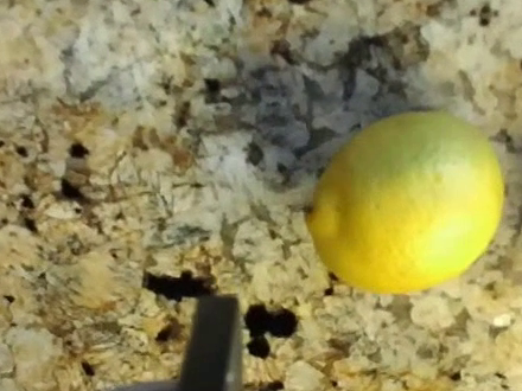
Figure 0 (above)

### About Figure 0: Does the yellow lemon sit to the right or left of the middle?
right

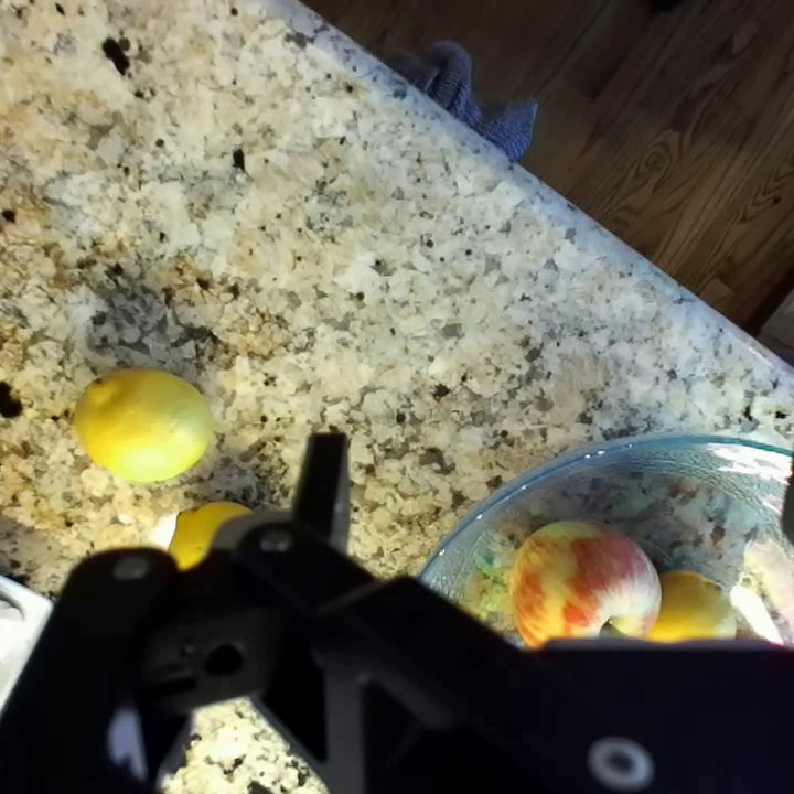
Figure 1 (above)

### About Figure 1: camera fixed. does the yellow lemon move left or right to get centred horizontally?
right

